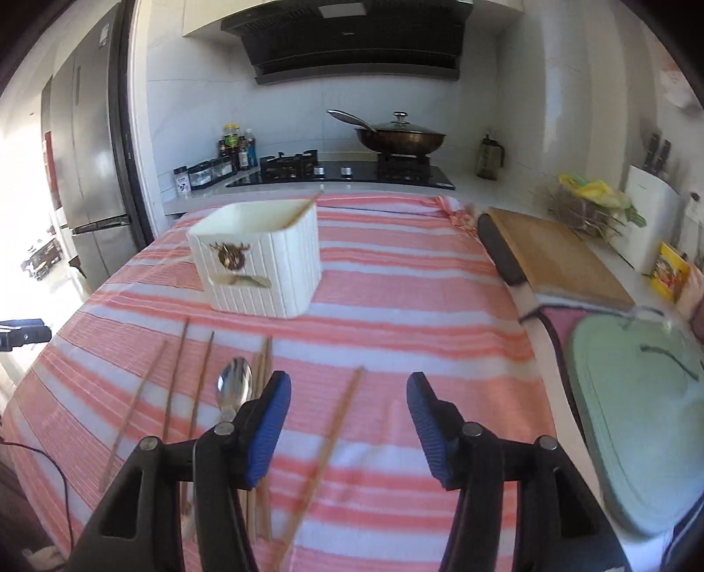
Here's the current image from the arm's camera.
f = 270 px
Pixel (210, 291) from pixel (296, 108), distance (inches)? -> Roughly 43.8 in.
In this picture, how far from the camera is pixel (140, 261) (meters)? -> About 0.534 m from the camera.
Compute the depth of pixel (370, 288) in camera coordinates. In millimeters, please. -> Roughly 399 mm from the viewpoint.
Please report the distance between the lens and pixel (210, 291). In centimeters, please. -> Approximately 34.9 cm.
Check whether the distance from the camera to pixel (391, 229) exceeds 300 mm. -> Yes.
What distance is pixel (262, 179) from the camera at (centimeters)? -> Looks like 84.4 cm.
